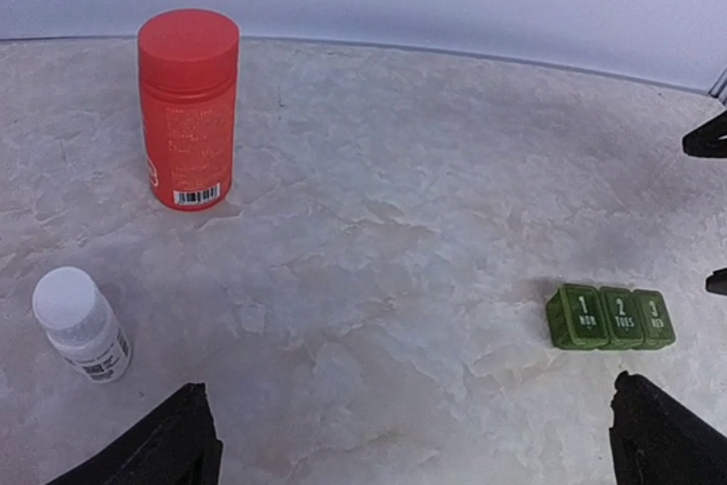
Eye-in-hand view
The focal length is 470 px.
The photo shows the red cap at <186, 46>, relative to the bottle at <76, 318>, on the right.
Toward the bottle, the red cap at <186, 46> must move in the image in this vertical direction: down.
